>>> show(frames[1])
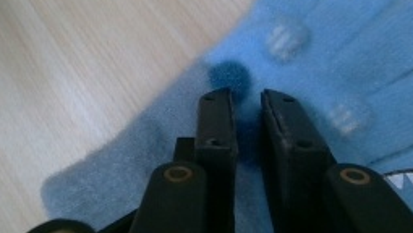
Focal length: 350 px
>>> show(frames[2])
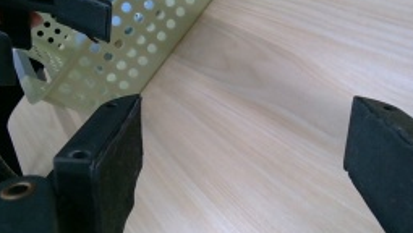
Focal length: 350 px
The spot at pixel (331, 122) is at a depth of 0.222 m.
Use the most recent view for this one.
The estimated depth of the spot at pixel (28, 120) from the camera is 0.498 m.
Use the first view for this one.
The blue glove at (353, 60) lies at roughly 0.092 m from the camera.
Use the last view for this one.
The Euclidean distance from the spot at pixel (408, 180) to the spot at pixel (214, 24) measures 0.281 m.
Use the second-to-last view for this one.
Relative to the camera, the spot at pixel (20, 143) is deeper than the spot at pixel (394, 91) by 0.046 m.
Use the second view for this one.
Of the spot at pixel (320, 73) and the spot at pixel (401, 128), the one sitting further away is the spot at pixel (320, 73).
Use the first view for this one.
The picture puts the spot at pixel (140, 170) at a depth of 0.104 m.
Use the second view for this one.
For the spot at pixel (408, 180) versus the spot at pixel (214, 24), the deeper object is the spot at pixel (214, 24).
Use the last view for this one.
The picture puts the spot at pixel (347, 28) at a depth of 0.240 m.
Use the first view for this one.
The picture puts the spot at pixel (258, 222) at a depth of 0.090 m.
